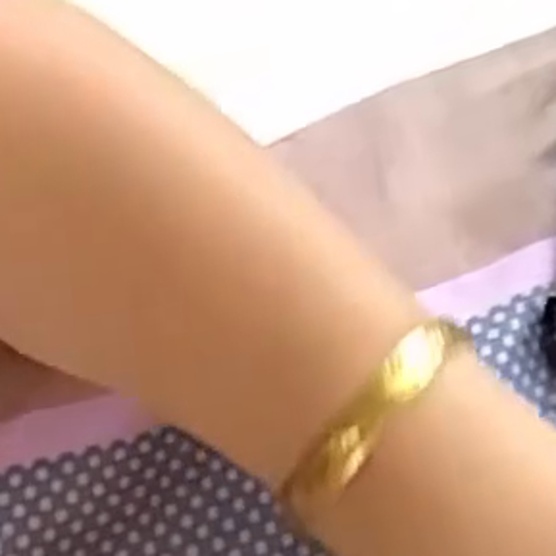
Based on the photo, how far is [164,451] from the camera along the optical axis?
289 millimetres

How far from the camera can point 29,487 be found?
28.1 centimetres

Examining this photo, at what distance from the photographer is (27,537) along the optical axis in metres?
0.28

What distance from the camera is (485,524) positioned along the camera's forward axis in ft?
0.71

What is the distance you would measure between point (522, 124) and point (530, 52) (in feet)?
0.10

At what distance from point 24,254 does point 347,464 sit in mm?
97

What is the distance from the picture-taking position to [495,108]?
0.36 m

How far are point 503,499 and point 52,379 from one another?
0.13 metres

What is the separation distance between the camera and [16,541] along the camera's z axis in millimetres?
274

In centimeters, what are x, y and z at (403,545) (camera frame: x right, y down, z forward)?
(2.4, 5.2, 23.0)

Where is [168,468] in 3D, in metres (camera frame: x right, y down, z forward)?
(-0.028, 0.048, 0.286)

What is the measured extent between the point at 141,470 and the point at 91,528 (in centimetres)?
1.9

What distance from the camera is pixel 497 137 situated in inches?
13.82

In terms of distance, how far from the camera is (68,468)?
284mm

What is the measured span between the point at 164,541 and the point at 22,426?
5.0cm

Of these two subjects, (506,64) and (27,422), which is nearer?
(27,422)

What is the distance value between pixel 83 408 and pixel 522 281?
12.5cm

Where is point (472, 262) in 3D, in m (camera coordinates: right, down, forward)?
(0.054, -0.005, 0.325)

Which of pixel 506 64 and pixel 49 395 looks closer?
pixel 49 395

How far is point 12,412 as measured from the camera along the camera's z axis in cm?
29.3
